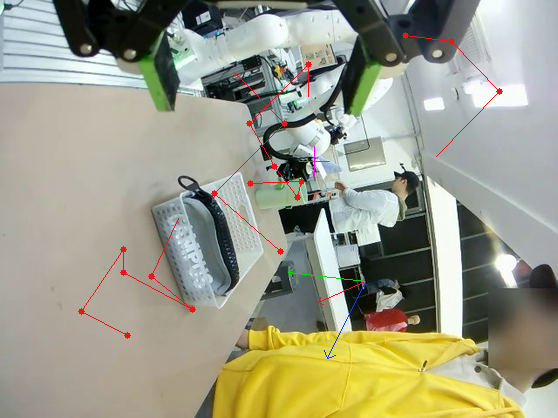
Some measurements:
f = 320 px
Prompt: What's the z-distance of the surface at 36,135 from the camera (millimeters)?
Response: 304 mm

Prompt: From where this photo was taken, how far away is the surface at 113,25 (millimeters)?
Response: 85 mm

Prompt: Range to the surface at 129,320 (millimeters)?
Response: 402 mm

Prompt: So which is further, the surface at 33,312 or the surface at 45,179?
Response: the surface at 45,179

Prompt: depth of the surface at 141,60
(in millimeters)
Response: 99 mm

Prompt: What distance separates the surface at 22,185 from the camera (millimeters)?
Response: 278 mm

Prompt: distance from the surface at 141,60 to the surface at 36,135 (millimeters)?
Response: 330 mm

